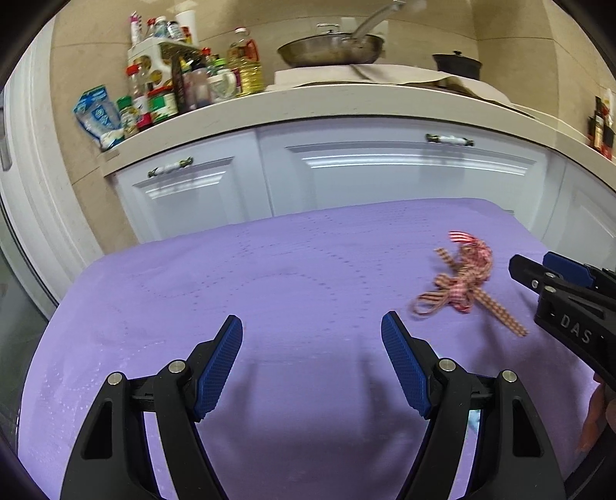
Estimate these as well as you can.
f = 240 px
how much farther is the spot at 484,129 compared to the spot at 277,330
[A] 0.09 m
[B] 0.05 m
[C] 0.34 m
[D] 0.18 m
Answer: [D]
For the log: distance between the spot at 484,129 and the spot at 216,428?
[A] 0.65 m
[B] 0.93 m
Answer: [A]
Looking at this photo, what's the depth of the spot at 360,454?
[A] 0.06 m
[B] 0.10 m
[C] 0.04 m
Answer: [B]
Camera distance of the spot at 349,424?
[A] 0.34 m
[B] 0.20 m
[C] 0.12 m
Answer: [C]
